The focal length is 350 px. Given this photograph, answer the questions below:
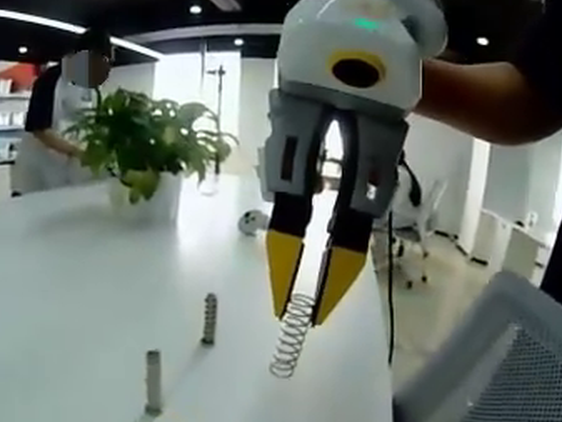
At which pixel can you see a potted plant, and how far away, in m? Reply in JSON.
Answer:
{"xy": [150, 140], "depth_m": 0.734}

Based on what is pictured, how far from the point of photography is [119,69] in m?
5.477

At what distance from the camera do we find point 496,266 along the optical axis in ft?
11.550

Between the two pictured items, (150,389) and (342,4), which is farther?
(150,389)

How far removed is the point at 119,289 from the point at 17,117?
16.001ft

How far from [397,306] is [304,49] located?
2.757m

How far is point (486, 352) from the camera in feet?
0.814

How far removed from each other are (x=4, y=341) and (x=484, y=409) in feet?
1.518

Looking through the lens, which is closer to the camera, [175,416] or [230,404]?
[175,416]

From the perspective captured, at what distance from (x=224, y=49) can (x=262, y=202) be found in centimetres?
484.9

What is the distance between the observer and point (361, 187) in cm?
19.6

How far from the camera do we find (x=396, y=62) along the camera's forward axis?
5.84 inches

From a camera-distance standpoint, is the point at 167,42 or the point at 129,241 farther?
the point at 167,42

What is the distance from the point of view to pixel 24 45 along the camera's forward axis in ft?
12.613

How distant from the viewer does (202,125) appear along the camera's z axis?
80.5 cm

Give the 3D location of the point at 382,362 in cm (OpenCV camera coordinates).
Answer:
(12.2, 16.3, 36.3)

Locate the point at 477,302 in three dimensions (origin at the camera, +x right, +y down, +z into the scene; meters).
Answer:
(0.185, 0.071, 0.282)

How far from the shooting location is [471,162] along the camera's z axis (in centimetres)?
486.6
